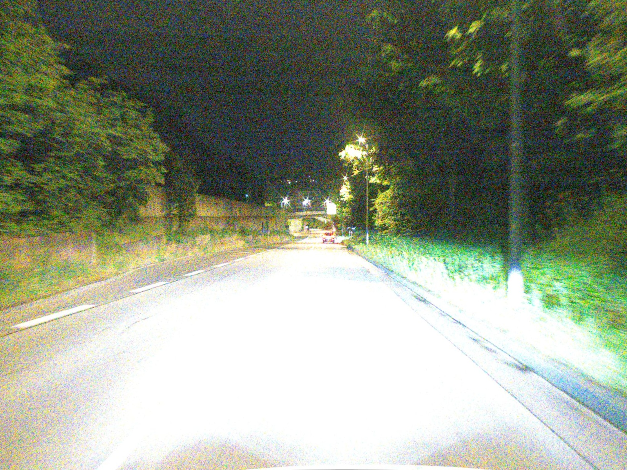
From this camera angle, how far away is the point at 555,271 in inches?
479

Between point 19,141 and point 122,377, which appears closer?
point 122,377

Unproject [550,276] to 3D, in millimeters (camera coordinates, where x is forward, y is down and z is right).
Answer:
(12192, 772, 4631)

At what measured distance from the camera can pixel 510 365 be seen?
7320 millimetres

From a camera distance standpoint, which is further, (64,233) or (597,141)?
(64,233)

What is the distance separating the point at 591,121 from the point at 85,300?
39.5 feet

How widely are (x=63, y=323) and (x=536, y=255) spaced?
984cm

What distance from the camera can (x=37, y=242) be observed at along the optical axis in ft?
58.6

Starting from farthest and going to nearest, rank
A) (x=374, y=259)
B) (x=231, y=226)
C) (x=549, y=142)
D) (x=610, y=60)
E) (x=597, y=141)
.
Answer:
1. (x=231, y=226)
2. (x=374, y=259)
3. (x=549, y=142)
4. (x=597, y=141)
5. (x=610, y=60)

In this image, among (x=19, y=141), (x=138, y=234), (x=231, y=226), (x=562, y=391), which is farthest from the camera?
(x=231, y=226)

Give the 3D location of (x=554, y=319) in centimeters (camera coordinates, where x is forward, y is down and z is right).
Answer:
(829, 107, 320)

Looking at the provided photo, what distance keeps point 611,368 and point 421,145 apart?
75.1ft

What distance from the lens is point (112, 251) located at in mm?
26144

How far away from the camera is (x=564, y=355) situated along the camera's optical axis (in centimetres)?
682

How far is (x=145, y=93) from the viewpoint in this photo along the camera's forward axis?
72.7 metres

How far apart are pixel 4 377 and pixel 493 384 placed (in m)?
5.08

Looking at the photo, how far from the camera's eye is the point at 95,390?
6.21 metres

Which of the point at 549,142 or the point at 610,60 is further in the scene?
the point at 549,142

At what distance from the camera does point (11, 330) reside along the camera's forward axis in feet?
32.5

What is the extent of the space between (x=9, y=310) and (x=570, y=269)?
10.3 meters

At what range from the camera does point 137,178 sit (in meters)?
27.7

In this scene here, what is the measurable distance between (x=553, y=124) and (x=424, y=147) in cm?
1313

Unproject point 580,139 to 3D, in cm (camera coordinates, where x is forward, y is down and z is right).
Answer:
(1346, -198, 578)
